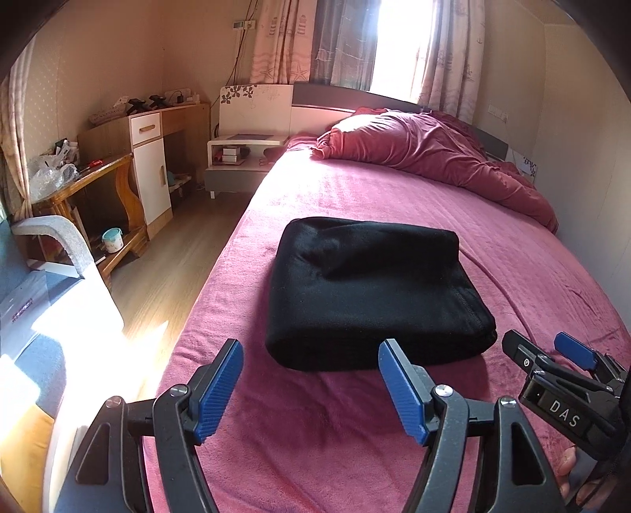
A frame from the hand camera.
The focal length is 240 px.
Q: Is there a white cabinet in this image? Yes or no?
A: Yes
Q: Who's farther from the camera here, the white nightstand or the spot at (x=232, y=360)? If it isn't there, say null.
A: white nightstand
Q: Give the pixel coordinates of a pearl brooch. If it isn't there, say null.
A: null
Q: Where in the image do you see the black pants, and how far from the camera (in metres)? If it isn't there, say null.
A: (x=375, y=292), 0.284 m
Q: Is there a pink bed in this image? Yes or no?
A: Yes
